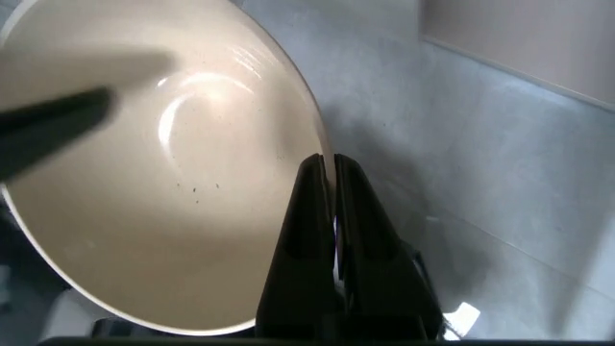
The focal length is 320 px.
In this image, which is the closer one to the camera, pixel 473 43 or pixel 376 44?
pixel 473 43

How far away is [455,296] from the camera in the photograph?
2.016ft

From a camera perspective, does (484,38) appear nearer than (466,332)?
Yes

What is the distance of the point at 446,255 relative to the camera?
611mm

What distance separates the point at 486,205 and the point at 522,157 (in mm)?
103

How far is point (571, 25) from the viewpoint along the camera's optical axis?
0.41m

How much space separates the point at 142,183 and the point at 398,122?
1.734ft

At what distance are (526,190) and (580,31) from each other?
0.26m

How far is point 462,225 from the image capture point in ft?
1.95

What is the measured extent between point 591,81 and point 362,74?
352mm

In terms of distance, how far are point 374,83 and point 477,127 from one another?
0.684ft

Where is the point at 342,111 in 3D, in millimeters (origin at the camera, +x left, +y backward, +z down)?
(-73, -657, -126)

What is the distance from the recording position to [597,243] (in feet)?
1.70

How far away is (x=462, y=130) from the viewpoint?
1.909ft

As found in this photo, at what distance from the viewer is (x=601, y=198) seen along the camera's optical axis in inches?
20.14

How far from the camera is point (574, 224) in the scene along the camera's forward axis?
52.7 cm

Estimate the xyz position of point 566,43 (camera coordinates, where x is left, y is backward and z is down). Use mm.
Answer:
(-345, -418, -170)

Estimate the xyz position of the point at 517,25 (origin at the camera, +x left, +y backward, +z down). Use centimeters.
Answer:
(-29.2, -43.6, -20.3)

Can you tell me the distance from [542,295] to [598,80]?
1.213 feet

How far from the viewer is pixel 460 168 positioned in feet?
1.93

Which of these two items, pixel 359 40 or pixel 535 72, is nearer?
pixel 535 72
